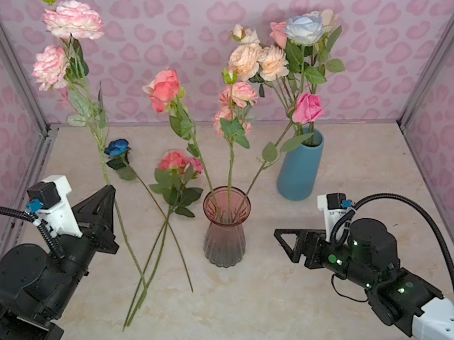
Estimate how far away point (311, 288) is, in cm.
88.6
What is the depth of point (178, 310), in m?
0.862
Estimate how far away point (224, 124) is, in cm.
74.1
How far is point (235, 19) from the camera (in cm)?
99.3
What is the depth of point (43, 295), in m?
0.469
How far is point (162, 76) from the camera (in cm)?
69.9
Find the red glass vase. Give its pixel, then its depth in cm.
(227, 208), 82.8 cm
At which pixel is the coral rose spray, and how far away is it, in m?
(233, 124), 0.699 m
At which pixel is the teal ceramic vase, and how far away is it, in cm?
(299, 172), 100.7 cm
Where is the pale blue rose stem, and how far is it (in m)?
(304, 30), 0.731 m
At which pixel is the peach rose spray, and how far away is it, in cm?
(250, 58), 73.3 cm
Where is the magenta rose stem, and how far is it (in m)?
(307, 108), 0.649 m
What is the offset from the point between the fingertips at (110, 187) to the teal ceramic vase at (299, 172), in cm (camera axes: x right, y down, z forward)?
40.7, -1.0, 37.6
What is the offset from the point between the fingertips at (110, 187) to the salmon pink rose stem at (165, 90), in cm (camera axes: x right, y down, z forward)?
8.4, -17.4, 6.9
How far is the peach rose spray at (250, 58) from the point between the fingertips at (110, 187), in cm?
35.9
